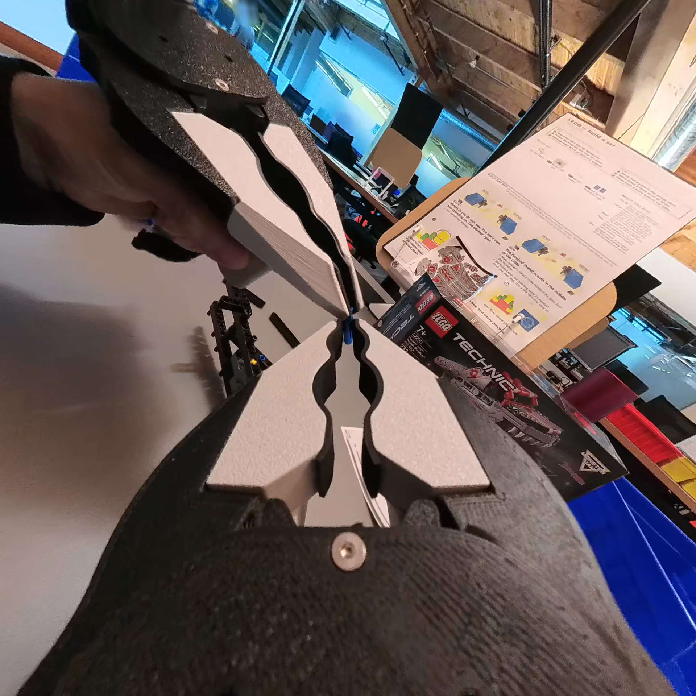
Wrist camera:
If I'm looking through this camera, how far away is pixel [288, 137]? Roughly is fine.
The depth is 6 in.
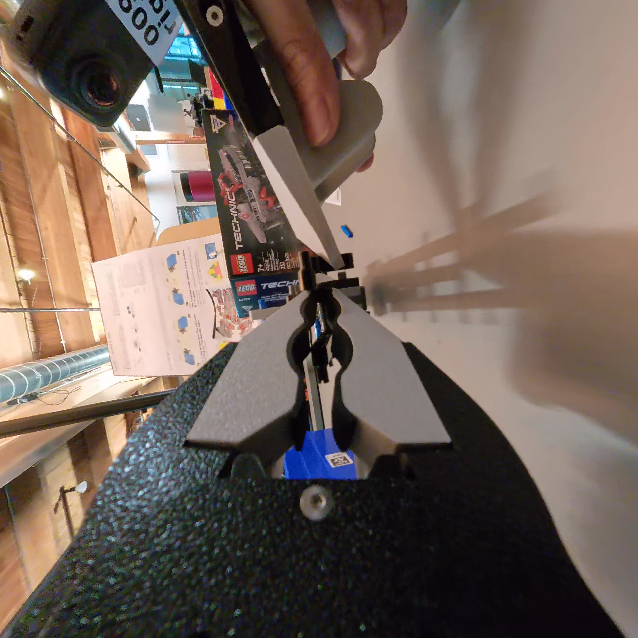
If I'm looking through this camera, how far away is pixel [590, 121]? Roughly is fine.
The depth is 3 in.
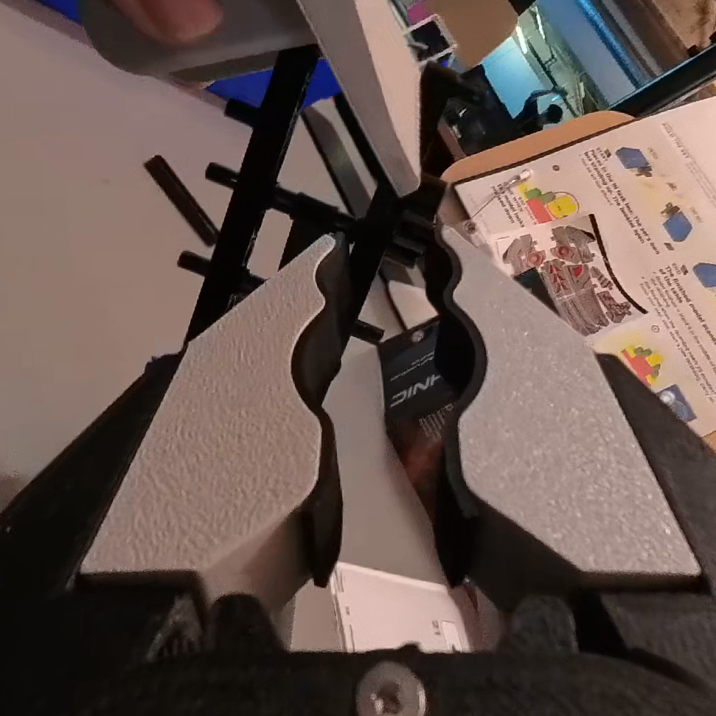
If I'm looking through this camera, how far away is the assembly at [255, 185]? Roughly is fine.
The depth is 5 in.
